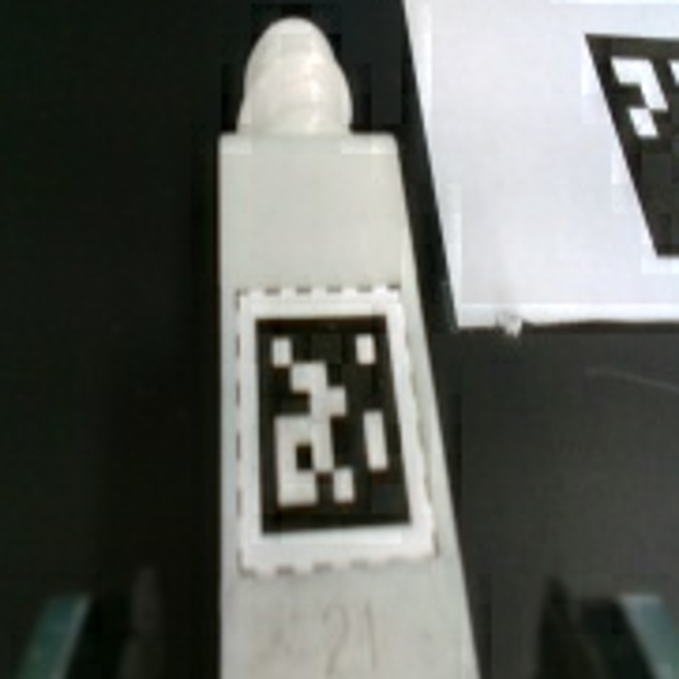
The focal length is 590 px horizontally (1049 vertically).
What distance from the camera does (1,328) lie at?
114 mm

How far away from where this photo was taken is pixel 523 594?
10.8 cm

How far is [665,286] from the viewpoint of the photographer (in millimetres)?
140

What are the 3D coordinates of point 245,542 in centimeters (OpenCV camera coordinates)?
(-1.2, 1.4, 7.3)

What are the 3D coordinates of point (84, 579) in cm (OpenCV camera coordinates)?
(-4.3, 2.3, 9.9)

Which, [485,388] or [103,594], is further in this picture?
[485,388]

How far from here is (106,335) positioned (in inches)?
4.58

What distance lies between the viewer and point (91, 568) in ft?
0.33

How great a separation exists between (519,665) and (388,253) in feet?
0.15

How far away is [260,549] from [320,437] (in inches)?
0.48

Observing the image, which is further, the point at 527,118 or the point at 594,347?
the point at 527,118

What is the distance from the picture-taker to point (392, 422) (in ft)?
0.27

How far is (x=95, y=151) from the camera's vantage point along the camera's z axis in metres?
0.13

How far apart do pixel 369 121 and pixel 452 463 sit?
57 mm

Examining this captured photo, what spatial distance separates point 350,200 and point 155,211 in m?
0.05

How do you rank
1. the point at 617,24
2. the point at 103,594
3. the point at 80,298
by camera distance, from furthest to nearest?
1. the point at 617,24
2. the point at 80,298
3. the point at 103,594

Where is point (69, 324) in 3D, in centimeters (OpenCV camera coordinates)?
(-5.4, -0.2, 11.6)

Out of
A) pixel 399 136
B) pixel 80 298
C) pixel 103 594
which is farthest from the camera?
pixel 399 136

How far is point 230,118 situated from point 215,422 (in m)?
0.05

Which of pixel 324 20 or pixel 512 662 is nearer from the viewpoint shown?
pixel 512 662

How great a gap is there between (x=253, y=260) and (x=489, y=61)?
0.10 m

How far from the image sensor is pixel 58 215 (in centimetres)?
12.6

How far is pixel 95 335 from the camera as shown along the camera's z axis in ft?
0.38
